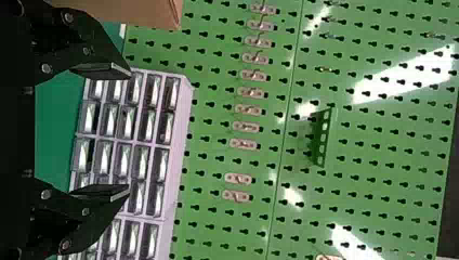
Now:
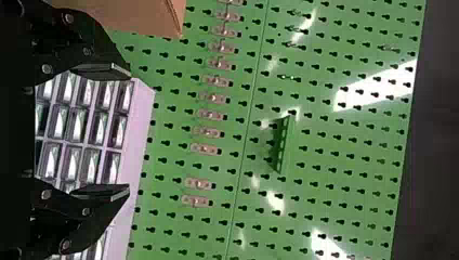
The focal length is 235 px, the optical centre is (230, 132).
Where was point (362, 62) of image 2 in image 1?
[403, 51]
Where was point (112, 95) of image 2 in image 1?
[159, 93]
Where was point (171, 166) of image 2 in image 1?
[211, 161]
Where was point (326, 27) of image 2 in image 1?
[365, 16]
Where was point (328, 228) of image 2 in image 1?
[370, 221]
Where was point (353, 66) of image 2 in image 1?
[394, 55]
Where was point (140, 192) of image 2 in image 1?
[181, 188]
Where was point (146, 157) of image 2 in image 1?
[186, 153]
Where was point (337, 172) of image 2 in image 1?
[378, 165]
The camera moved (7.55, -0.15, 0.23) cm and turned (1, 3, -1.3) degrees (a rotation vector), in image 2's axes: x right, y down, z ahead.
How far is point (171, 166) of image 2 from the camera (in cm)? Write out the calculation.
Same point in image 1: (211, 161)
Lens distortion: small
Without the rotation = (211, 161) rotated by (-1, -3, 1.3) degrees = (198, 165)
Parallax in x = 198 − 171 = 27 px
Pixels from centre = 198 − 230 = -32 px
Depth = (focal length × move right − pixels from centre × move ahead) / parallax = (235 × 7.55 − (-32) × 0.23) / 27 = (1774.25 − (-7.36)) / 27 = 1781.61 / 27 = 66.0 cm
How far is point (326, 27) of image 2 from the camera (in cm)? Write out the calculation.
Same point in image 1: (365, 16)
Lens distortion: small
Without the rotation = (365, 16) rotated by (-1, -3, 1.3) degrees = (351, 27)
Parallax in x = 351 − 326 = 25 px
Pixels from centre = 351 − 230 = 121 px
Depth = (focal length × move right − pixels from centre × move ahead) / parallax = (235 × 7.55 − 121 × 0.23) / 25 = (1774.25 − 27.83) / 25 = 1746.42 / 25 = 69.9 cm
